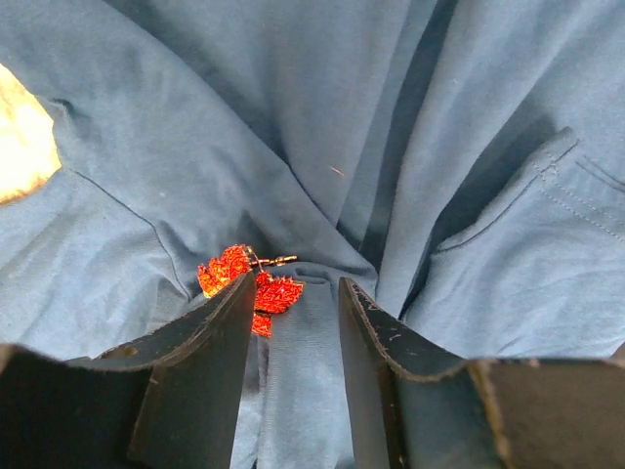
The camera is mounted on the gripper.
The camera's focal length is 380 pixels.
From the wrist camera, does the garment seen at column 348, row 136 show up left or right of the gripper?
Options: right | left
right
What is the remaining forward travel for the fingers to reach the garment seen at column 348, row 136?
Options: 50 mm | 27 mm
50 mm
